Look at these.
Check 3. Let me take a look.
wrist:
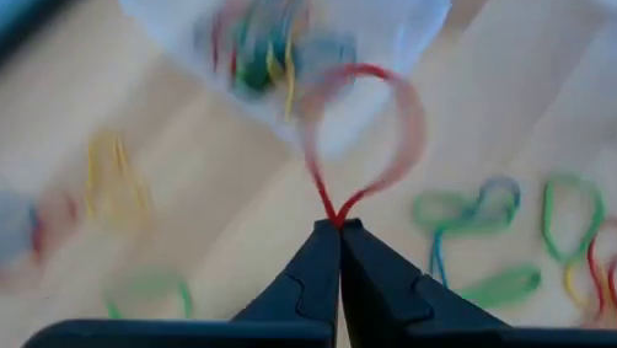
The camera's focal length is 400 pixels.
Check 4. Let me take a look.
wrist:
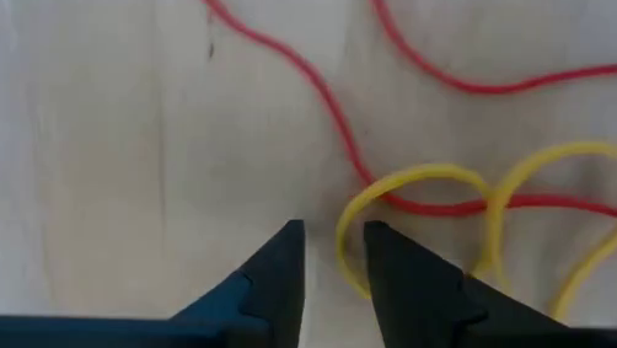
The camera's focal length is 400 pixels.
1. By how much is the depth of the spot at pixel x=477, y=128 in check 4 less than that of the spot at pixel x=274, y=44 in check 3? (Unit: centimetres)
24.5 cm
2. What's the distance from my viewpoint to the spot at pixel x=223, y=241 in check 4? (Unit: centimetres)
About 11.4 cm
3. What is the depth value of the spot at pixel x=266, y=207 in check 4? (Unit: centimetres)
About 10.8 cm
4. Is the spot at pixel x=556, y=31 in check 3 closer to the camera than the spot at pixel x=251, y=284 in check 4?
No
